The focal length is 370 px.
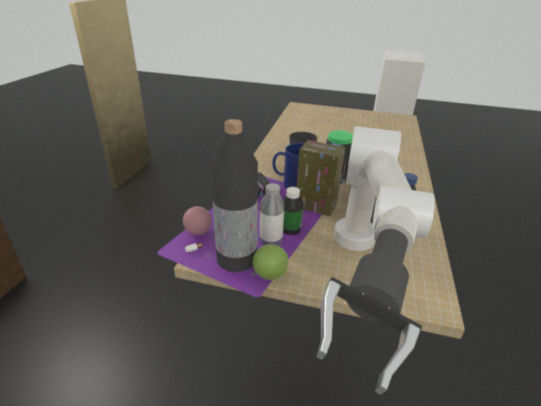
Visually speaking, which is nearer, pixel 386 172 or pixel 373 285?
pixel 373 285

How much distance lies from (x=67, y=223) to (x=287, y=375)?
1.719 metres

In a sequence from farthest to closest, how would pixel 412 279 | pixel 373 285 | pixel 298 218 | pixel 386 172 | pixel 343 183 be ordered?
pixel 343 183, pixel 298 218, pixel 412 279, pixel 386 172, pixel 373 285

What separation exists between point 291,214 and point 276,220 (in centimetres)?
5.8

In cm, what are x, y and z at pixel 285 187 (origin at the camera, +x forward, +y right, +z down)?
(107.0, 4.2, -4.4)

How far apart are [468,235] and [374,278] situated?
2.287m

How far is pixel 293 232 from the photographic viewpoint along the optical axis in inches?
34.58

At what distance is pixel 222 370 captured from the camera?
1554mm

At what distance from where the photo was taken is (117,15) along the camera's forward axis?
245.7 centimetres

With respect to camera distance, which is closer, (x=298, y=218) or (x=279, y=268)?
(x=279, y=268)

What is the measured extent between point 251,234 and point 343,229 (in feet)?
0.772

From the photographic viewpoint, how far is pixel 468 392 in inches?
59.16

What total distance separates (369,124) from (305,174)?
0.736m

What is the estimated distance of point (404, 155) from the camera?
1.278 metres

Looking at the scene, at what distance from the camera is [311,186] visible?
0.930 meters

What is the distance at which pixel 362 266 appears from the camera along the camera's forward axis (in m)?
0.467

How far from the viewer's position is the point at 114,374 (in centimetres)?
152.4

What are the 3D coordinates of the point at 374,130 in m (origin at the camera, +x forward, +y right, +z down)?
(0.638, 0.180, -0.125)

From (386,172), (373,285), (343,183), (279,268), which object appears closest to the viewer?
(373,285)

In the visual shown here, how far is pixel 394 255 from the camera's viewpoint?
1.598ft

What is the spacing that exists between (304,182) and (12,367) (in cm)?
150.6

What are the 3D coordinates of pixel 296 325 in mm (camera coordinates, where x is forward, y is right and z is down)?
(1761, 125, 584)

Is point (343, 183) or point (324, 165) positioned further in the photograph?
point (343, 183)
